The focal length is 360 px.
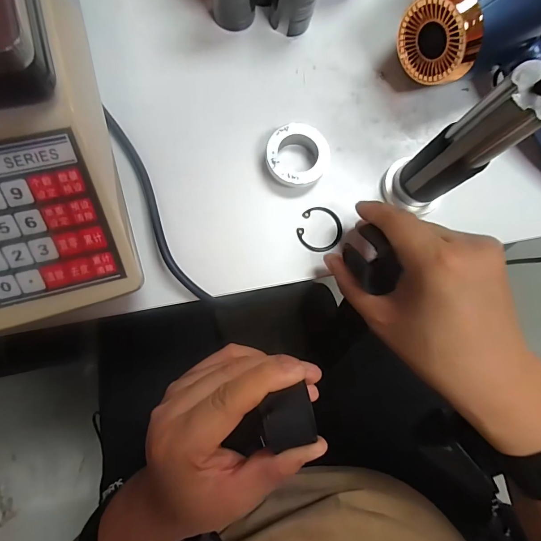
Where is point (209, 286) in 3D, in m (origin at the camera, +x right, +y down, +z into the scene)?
(-0.046, 0.012, 0.274)

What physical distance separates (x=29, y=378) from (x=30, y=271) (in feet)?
3.195

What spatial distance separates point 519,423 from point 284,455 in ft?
0.447

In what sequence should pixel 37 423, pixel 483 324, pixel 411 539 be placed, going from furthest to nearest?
pixel 37 423 > pixel 411 539 > pixel 483 324

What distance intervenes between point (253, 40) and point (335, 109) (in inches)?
3.62

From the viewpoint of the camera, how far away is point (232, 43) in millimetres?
304

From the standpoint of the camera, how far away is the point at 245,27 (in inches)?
12.11

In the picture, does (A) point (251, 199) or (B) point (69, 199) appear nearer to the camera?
(B) point (69, 199)

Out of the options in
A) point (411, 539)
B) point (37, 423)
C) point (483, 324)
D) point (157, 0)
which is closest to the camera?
point (483, 324)

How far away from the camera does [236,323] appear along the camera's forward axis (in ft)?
2.795

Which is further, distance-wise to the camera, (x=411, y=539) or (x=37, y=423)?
(x=37, y=423)

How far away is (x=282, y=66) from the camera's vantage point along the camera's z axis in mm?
305

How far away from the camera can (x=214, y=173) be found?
0.287m

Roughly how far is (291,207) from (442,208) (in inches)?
6.87

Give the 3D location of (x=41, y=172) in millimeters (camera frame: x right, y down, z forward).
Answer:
(-122, -52, 191)

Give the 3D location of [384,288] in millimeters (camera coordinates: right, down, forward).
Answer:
(73, 11, 227)

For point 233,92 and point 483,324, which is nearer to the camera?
point 483,324

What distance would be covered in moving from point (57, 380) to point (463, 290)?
1.134 metres

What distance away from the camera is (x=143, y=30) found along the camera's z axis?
28.7cm

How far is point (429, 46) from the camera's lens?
26.4 centimetres

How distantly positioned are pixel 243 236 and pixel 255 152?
6.9 centimetres

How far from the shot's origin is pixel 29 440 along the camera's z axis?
3.062 ft

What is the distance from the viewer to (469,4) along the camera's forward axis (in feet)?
0.767
